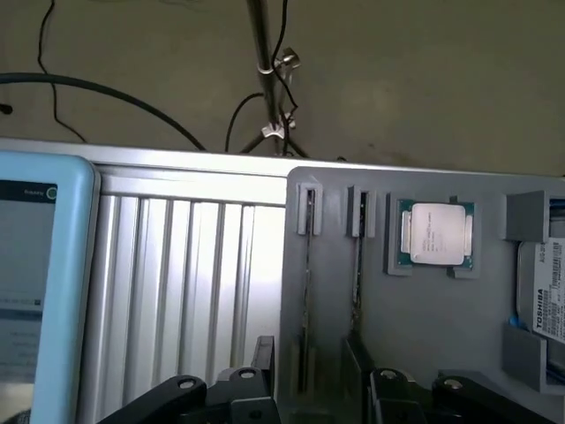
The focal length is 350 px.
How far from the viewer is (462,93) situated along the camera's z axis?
3.752ft

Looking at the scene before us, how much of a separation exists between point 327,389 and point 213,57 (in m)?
1.14

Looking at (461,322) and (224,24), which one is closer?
(461,322)

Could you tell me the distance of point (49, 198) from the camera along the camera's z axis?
0.24 metres

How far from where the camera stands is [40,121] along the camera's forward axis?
115.2 cm

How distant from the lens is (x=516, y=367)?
9.21 inches

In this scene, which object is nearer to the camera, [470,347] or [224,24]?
[470,347]

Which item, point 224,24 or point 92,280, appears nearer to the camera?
point 92,280

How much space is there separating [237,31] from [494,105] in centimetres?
89.2

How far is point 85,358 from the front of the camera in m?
0.26

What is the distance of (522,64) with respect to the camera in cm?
114.9

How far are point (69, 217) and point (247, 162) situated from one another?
12.9 centimetres

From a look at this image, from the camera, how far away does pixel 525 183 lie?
0.25m

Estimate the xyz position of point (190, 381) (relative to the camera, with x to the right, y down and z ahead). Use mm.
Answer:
(-27, 49, 103)

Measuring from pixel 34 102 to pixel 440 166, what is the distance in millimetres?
1365

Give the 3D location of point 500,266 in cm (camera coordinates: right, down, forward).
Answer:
(16.0, 3.7, 25.2)

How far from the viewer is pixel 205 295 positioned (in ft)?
0.87

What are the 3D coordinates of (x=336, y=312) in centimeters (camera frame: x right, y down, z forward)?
(4.0, 7.0, 25.2)

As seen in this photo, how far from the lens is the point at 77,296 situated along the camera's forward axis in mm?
233

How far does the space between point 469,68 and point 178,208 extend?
123.0 centimetres

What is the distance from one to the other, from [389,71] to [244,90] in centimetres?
48.7
